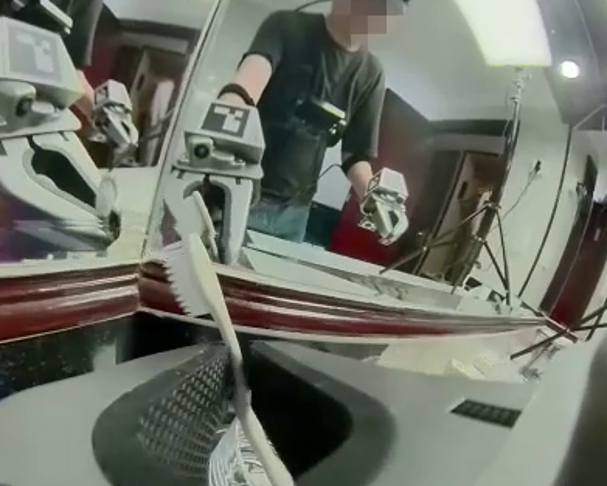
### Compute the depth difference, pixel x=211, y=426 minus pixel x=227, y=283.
-6.4 cm

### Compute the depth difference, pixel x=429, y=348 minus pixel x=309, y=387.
21.0 cm

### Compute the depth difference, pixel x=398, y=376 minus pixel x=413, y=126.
-168.1 cm

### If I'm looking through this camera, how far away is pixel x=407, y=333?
24.4 cm

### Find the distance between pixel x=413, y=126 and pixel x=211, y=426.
216.5 cm

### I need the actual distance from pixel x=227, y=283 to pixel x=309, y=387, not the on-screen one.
9.1 cm

